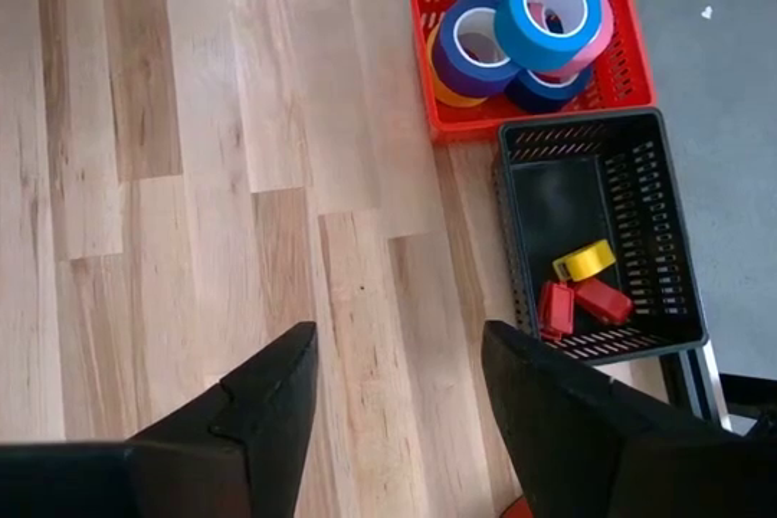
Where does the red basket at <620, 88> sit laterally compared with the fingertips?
Right: 16.9 centimetres
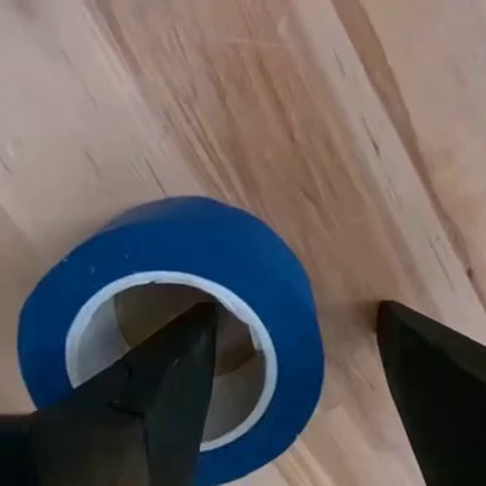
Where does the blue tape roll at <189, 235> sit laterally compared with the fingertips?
Left: 2.4 centimetres
